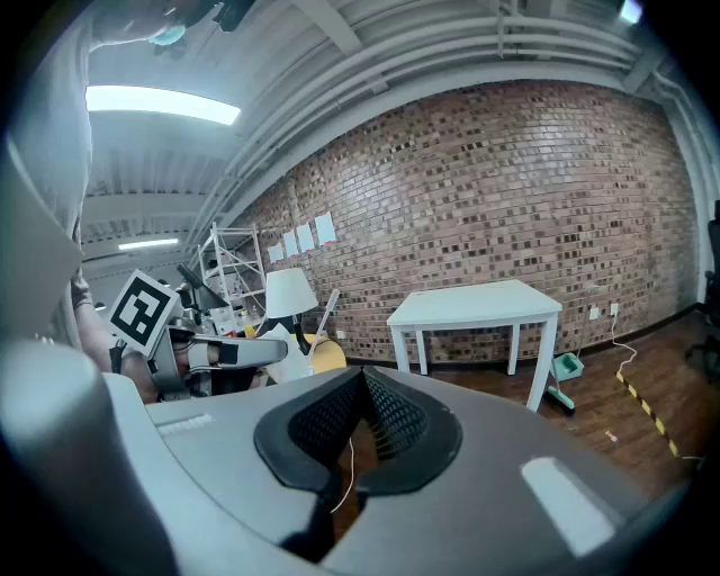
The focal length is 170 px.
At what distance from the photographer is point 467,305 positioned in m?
0.77

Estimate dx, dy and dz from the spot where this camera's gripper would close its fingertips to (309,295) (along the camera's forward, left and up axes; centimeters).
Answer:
(54.7, 19.9, 1.2)

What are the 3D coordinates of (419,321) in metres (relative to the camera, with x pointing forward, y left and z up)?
(0.766, -0.267, -0.170)

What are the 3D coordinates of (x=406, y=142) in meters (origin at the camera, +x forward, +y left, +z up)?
(1.122, -0.362, 1.164)

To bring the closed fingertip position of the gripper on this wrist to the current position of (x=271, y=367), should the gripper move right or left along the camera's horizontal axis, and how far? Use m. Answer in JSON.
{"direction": "left", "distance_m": 0.096}

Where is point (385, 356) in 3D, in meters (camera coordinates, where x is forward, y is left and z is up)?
(1.585, -0.227, -0.696)

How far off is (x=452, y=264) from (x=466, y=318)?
632 millimetres

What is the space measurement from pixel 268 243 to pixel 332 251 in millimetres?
1131

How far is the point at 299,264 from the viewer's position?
6.214 ft

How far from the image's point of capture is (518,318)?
0.56 meters

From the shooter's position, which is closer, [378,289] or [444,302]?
[444,302]

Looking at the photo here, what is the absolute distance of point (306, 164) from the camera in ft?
5.29

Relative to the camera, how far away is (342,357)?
58.5cm

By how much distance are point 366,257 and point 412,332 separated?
770 millimetres

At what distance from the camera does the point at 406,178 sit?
46.94 inches

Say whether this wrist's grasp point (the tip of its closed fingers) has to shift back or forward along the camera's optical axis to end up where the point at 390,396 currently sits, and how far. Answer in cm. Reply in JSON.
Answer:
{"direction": "back", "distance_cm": 3.0}

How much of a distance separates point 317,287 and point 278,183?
145.0cm

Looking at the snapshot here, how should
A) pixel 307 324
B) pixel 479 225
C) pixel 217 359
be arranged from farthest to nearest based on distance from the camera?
pixel 307 324
pixel 479 225
pixel 217 359

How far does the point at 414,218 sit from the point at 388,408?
4.427 feet

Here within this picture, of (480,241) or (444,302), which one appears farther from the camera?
(480,241)

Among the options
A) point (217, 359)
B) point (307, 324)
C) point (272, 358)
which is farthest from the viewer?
point (307, 324)

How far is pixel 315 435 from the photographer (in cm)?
6.2

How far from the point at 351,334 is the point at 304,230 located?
124.2 centimetres

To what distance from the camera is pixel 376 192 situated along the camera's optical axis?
1.33 m

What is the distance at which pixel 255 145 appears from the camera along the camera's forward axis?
1467 mm

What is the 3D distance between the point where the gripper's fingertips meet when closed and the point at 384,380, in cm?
2.8

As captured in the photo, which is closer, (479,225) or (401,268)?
(479,225)
